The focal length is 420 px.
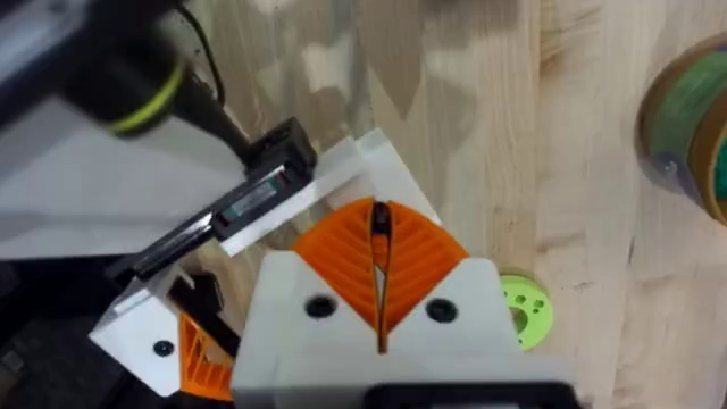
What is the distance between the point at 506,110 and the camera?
353mm

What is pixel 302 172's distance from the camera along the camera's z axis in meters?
0.173

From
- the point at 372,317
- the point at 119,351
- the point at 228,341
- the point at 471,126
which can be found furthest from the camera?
the point at 471,126

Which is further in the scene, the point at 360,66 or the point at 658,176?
the point at 658,176

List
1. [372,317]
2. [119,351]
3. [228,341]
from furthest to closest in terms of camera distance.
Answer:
[228,341] → [119,351] → [372,317]

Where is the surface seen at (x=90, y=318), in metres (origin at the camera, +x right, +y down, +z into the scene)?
(-1.216, 0.526, 1.814)

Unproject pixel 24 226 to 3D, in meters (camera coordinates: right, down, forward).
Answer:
(-0.086, 0.007, 0.104)

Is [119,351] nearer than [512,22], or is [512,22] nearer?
[119,351]

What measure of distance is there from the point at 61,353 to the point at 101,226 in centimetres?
233.2

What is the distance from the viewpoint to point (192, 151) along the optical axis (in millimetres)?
134

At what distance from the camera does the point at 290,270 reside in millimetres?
150

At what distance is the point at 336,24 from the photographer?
12.91 inches

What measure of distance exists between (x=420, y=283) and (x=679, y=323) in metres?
0.439

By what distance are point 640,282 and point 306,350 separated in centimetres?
42.2

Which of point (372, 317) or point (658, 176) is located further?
point (658, 176)

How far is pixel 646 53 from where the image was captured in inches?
13.09

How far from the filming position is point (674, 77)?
1.054 feet

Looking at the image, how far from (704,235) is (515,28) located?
0.278 metres

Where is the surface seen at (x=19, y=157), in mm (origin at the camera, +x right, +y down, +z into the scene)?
(-68, -8, 81)

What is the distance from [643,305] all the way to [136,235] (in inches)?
18.76

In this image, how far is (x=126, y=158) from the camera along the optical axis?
0.106m

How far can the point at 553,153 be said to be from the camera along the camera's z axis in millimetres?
368

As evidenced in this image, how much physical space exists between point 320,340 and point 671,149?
0.307 metres
